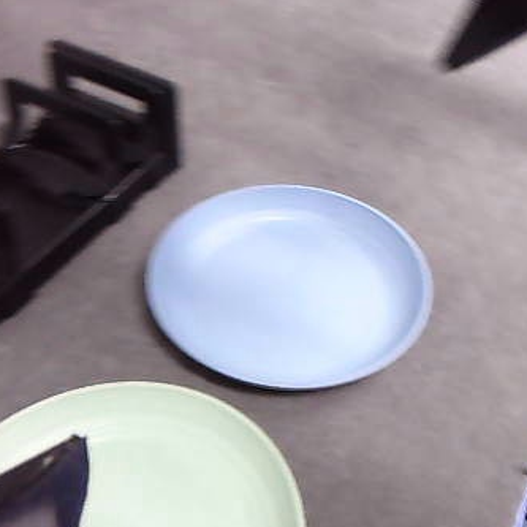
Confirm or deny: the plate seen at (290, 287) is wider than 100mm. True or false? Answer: true
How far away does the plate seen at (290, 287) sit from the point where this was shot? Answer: 535mm
